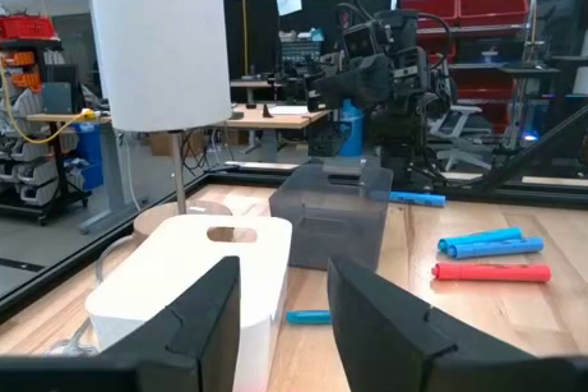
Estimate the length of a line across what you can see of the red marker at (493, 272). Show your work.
Actual size: about 12.3 cm
Edge pixels: (433, 271), (550, 273)
Size in the image = sqrt((550 - 433)^2 + (273 - 271)^2) = 117 px
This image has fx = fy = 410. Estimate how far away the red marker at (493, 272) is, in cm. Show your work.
Distance = focal length * actual size / size in the image = 410 * 12.3 / 117 = 43.1 cm
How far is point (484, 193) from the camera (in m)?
0.694
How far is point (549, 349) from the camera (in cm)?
35.4
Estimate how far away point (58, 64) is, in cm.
265.0
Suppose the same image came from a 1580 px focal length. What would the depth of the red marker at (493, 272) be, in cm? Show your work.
Distance = focal length * actual size / size in the image = 1580 * 12.3 / 117 = 166.1 cm
